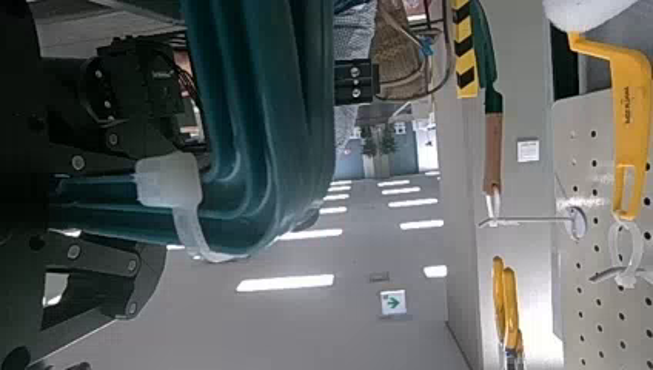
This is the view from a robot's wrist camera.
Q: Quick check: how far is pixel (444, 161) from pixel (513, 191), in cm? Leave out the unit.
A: 70.2
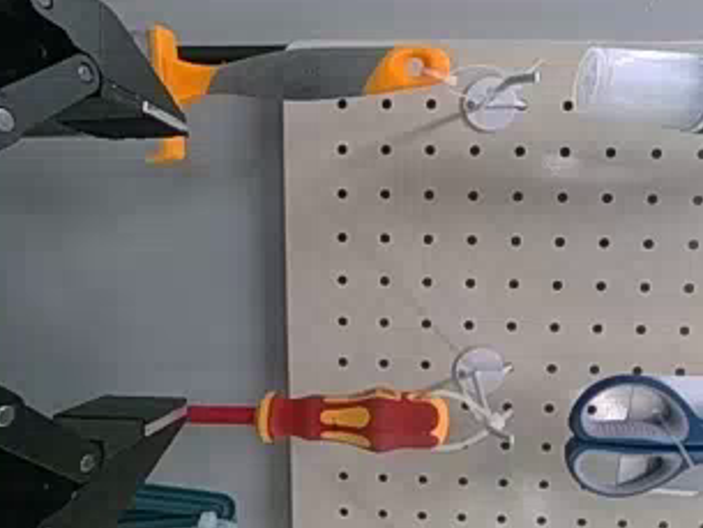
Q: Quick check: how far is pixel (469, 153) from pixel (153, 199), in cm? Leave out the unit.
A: 23.4
